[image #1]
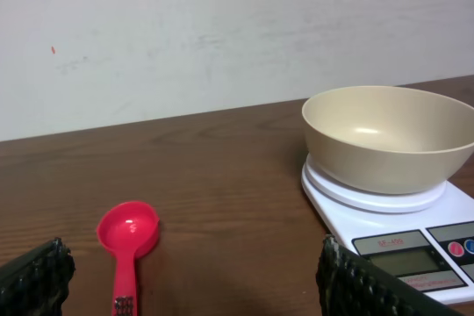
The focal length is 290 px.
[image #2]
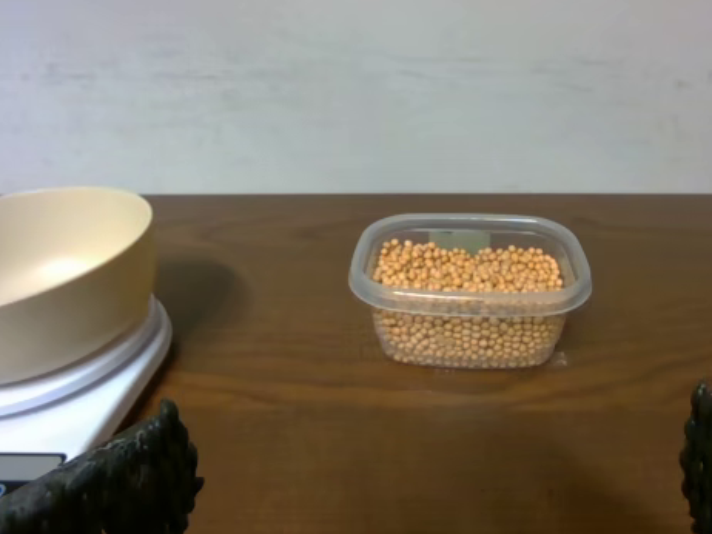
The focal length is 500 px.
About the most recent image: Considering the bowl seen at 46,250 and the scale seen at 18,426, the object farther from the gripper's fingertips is the bowl.
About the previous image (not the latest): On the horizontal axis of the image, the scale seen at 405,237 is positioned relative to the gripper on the right.
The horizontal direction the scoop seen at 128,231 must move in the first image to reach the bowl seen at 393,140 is right.
